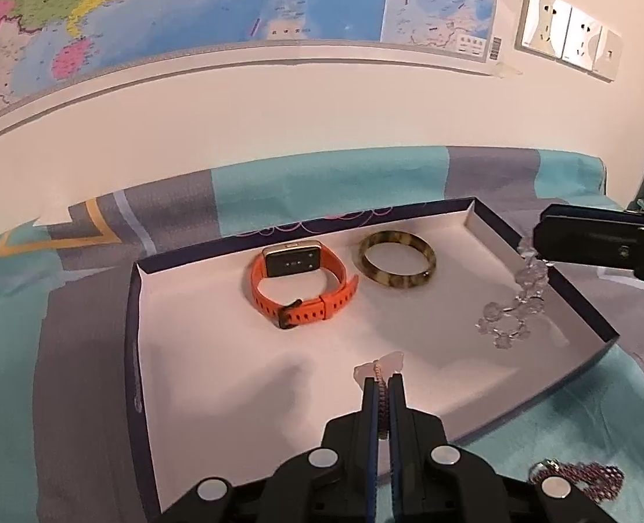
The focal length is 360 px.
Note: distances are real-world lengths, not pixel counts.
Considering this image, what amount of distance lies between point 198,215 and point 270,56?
156 mm

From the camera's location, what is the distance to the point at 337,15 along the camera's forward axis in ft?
0.873

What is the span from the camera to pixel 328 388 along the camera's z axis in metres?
0.194

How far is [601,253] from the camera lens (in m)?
0.105

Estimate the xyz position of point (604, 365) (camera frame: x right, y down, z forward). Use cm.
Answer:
(20.9, 7.5, 19.6)

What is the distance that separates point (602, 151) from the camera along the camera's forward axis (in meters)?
0.489

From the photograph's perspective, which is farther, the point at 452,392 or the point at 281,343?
the point at 281,343

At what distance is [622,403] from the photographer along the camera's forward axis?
17.0cm

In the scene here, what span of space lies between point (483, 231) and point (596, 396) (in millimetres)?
180

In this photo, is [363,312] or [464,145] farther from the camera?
[464,145]

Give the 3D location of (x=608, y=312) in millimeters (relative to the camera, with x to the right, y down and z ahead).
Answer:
(251, 40, 238)

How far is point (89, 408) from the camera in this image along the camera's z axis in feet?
0.572

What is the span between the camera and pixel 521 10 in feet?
0.962

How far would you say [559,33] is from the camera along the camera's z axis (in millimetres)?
317

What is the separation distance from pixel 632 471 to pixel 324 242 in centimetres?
28.4

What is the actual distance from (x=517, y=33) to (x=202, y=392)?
47.2 cm

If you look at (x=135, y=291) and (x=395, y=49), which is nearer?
(x=135, y=291)

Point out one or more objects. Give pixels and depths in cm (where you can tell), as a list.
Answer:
- beaded cord (377, 370)
- dark red bead bracelet (580, 480)
- orange watch (301, 284): 26.0 cm
- tortoiseshell bangle (398, 268)
- white floor (237, 363): 20.7 cm
- teal-and-grey bedspread (638, 432): 15.0 cm
